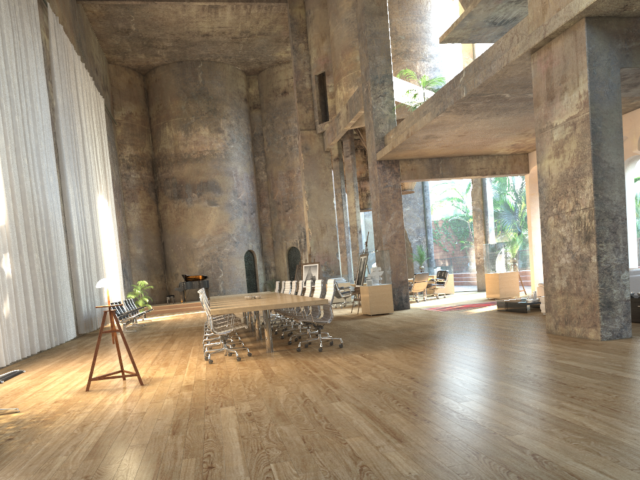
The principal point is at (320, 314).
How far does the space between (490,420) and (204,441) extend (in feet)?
6.63

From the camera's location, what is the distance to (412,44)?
55.0 ft

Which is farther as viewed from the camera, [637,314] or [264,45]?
[264,45]

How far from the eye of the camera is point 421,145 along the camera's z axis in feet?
41.4

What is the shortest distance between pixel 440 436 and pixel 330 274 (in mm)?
17614

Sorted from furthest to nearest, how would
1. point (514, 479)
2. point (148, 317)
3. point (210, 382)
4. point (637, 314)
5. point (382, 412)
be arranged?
point (148, 317) > point (637, 314) > point (210, 382) > point (382, 412) > point (514, 479)

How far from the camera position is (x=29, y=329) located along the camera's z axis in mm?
10221

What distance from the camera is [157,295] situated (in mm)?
26990

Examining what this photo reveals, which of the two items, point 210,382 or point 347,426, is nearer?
point 347,426

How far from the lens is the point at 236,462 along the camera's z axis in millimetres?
3407

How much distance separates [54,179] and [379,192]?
7.89m

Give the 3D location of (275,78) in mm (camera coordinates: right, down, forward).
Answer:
(-2217, -11699, 27246)

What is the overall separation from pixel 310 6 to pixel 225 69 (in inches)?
304

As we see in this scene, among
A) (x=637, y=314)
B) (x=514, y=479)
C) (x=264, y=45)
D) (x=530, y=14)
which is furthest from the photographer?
(x=264, y=45)

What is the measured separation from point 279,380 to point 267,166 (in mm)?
24052

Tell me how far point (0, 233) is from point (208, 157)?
17.9 meters

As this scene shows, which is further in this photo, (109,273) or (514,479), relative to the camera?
(109,273)

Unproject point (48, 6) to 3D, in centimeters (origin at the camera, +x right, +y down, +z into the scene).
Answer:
(-700, -793, 1416)

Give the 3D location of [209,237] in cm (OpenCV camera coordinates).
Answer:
(-531, -366, 2631)

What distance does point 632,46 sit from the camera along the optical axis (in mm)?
6598

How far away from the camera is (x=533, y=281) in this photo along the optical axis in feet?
49.6

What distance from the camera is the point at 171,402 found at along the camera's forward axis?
17.5ft

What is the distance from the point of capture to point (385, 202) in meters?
14.1
